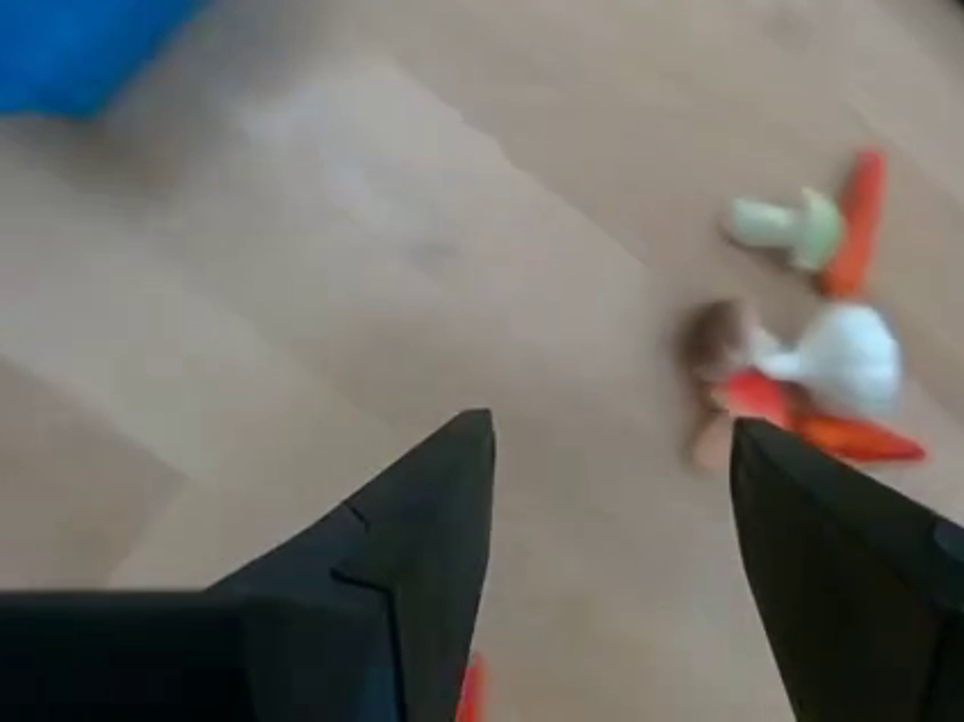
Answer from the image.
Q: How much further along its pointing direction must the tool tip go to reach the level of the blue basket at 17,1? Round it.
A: Close to 5 in.
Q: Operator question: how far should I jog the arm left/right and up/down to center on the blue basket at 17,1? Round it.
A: Move 7 in left and 3 in up.
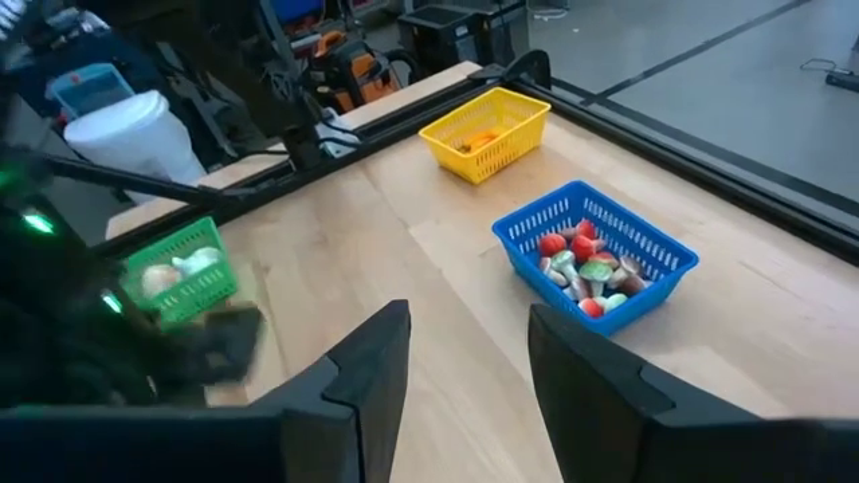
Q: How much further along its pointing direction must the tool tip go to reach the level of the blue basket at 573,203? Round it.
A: Close to 14 in.
